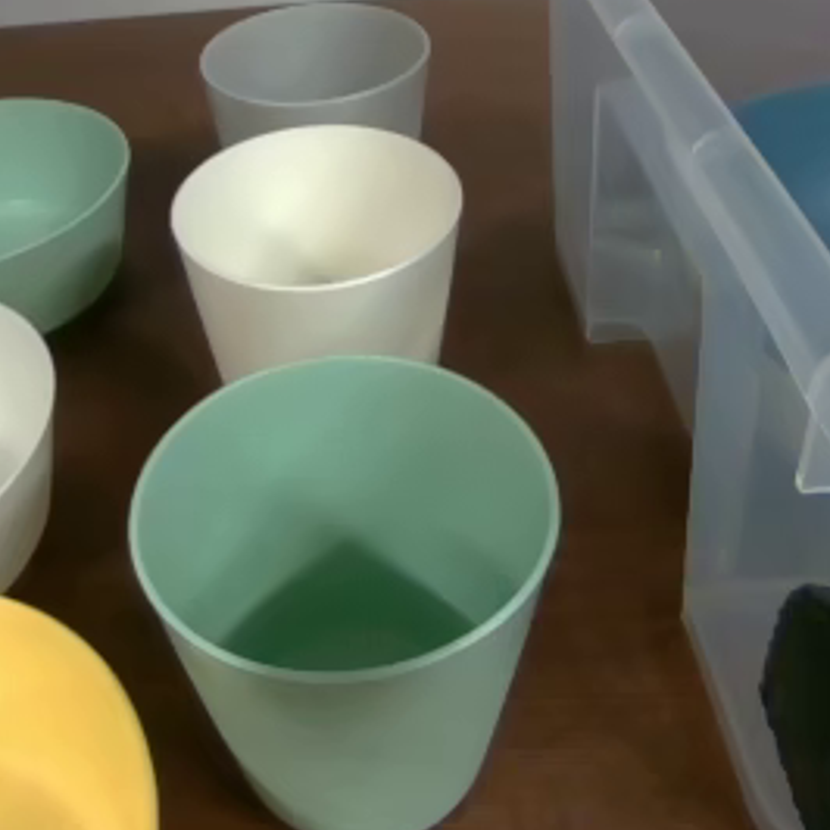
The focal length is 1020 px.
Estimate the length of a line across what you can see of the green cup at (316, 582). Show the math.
Real span: about 7.4 cm
Opposite edges: (132, 521), (520, 650)
Span in pixels = sqrt((520 - 132)^2 + (650 - 521)^2) = 409 px
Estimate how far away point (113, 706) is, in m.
0.198
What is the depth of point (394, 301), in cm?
24.7
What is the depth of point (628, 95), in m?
0.207
